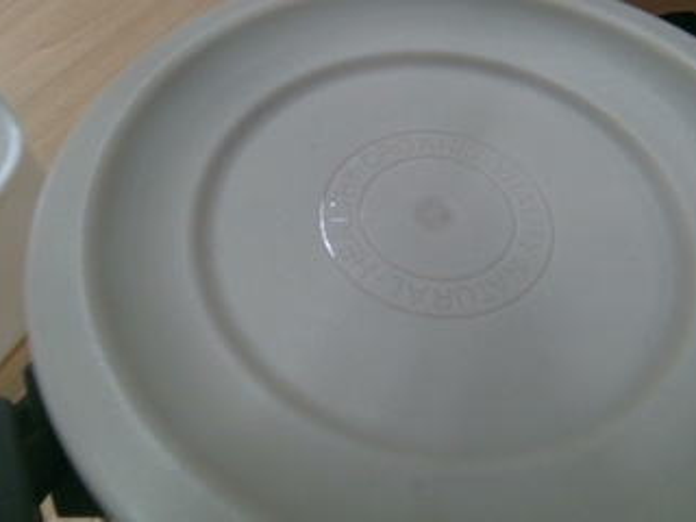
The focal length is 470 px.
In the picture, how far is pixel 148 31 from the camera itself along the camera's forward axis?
9.06 inches

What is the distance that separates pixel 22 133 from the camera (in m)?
0.12

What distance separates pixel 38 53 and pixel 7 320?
15.9 cm

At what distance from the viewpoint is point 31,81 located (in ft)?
0.70

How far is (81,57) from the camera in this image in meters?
0.22

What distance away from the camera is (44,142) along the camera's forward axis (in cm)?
19.4

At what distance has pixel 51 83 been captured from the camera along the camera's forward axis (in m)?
0.21

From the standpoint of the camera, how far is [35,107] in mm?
205

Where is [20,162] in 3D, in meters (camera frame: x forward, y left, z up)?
(0.117, 0.081, 0.025)

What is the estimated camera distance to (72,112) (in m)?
0.20

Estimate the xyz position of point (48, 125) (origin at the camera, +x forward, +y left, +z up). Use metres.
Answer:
(0.199, 0.127, 0.058)

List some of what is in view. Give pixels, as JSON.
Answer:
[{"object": "round white lid", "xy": [438, 270]}]
